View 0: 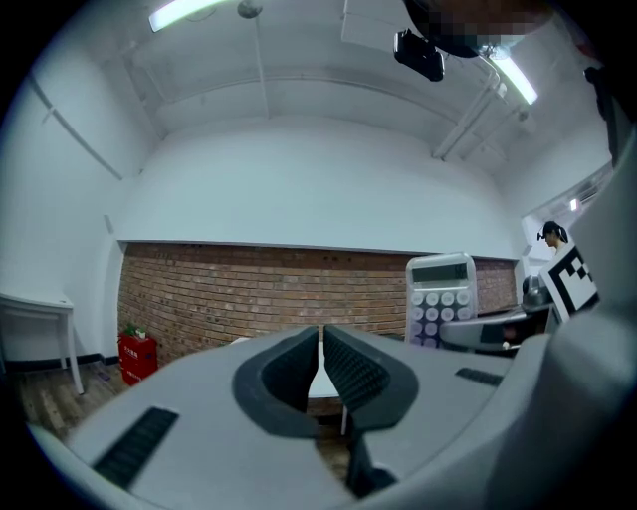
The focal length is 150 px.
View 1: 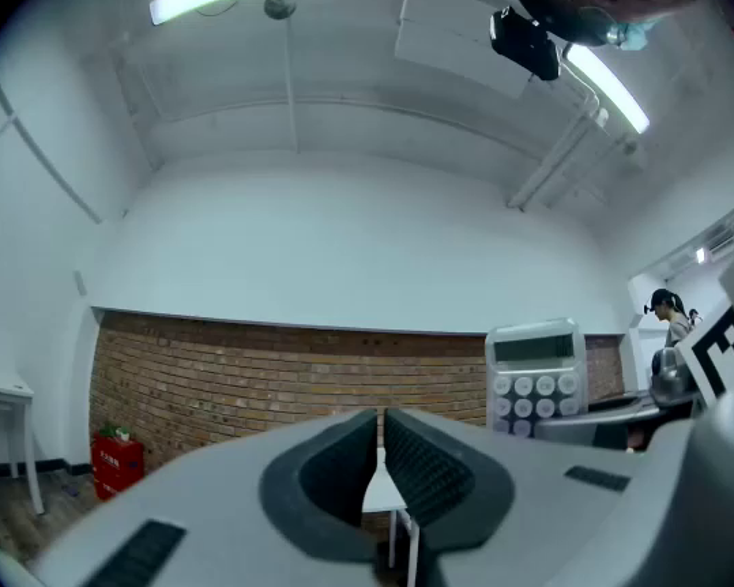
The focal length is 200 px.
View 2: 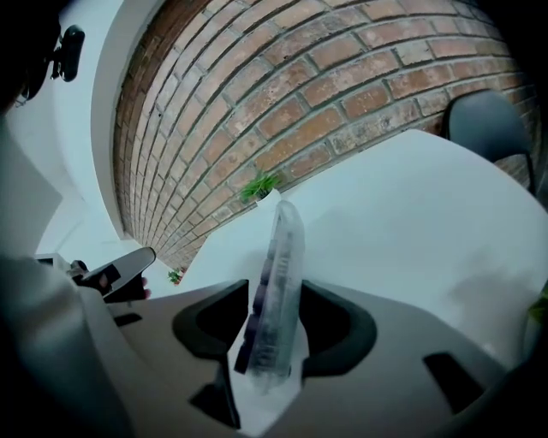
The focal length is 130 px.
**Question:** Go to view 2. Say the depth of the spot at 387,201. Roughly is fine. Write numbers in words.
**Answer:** six inches

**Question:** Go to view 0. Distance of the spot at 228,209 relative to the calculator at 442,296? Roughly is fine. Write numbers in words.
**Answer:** fifty inches

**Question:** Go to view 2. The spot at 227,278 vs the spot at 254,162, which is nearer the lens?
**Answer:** the spot at 227,278

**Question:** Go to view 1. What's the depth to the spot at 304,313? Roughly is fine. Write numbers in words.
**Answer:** forty-three inches

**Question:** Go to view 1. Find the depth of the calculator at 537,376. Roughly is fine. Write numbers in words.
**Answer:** five inches

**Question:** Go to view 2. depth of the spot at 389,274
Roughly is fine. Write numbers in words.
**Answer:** four inches

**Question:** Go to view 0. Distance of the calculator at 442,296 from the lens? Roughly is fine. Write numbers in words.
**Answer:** six inches

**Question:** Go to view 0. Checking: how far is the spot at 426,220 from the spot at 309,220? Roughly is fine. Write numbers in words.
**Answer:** forty-one inches

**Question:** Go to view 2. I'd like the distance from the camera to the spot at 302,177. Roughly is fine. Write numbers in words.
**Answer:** thirteen inches

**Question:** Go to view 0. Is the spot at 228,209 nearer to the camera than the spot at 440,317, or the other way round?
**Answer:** the spot at 440,317

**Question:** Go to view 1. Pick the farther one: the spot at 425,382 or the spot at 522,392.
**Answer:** the spot at 425,382

